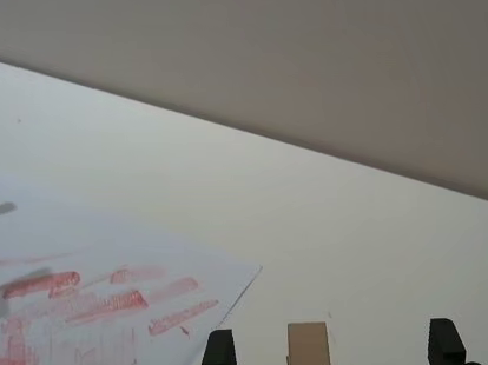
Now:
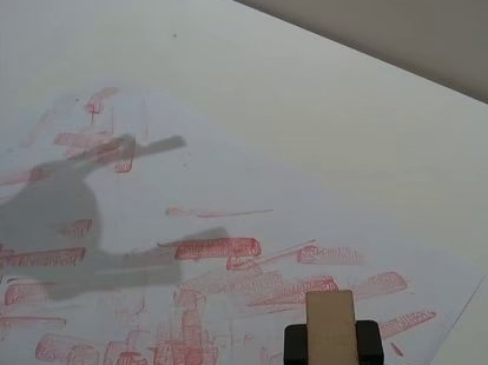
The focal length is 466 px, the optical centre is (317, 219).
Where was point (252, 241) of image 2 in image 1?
[73, 274]
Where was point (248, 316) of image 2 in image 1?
[65, 329]
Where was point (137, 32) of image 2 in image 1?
out of view
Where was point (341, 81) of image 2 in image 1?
[157, 138]
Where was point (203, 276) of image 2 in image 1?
[28, 306]
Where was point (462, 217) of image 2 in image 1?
[248, 228]
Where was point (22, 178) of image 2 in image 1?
out of view
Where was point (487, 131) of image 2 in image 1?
[275, 161]
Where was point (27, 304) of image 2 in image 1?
out of view
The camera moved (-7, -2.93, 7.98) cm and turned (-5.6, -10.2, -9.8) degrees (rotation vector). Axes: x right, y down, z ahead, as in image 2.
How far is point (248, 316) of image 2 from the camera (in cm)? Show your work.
In image 1: (65, 329)
Lens distortion: small
Without the rotation = (65, 329) rotated by (5.6, 10.2, 9.8) degrees = (156, 242)
Shift in x = 156 − 248 = -92 px
Pixels from centre = 156 − 317 = -161 px
Depth = (focal length × move right − pixels from centre × move ahead) / shift = (466 × (-7) − (-161) × 7.98) / (-92) = (-3262 − (-1284.78)) / (-92) = -1977.22 / (-92) = 21.5 cm
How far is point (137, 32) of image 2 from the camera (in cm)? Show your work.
In image 1: out of view, so can't triangulate
Estimated depth ≈ 38.8 cm
